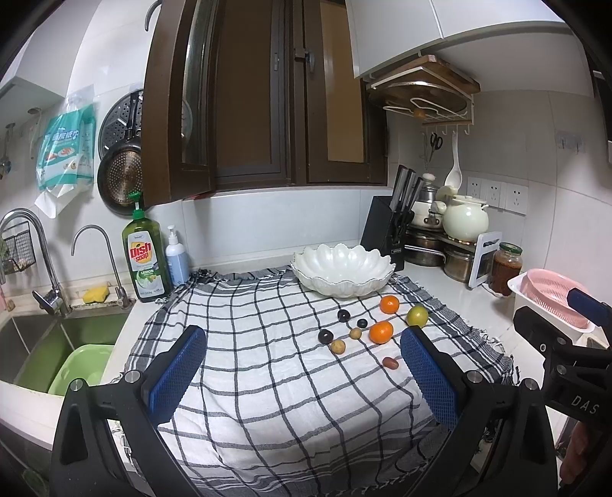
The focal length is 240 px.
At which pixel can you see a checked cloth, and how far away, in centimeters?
(249, 363), 37.0 centimeters

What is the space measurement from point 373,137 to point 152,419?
0.996 m

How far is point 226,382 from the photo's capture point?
0.324 metres

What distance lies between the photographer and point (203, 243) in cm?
67.1

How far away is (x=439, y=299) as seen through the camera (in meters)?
0.546

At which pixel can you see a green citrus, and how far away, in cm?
(417,316), 42.6 cm

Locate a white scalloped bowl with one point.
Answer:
[343, 275]

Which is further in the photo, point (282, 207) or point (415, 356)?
point (282, 207)

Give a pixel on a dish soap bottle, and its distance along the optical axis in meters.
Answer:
(145, 260), 0.514 meters

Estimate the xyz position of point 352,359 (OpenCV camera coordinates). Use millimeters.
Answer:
(84, 172, 375)

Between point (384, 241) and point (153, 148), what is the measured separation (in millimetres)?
643

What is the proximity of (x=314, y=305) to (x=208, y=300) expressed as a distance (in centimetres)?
27.5

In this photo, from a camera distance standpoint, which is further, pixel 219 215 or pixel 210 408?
pixel 219 215

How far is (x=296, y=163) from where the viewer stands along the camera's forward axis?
29.89 inches

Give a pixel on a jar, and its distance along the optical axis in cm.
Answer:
(505, 267), 49.1 cm

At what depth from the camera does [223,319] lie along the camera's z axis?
1.618 feet

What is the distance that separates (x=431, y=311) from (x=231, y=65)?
1.029m

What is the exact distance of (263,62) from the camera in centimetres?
65.2

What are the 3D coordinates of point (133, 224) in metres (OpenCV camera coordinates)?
(-0.440, -0.091, 0.491)

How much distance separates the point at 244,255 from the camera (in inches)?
28.80

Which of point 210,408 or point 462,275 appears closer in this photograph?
point 210,408

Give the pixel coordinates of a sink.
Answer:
(45, 344)

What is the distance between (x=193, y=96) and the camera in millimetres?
485
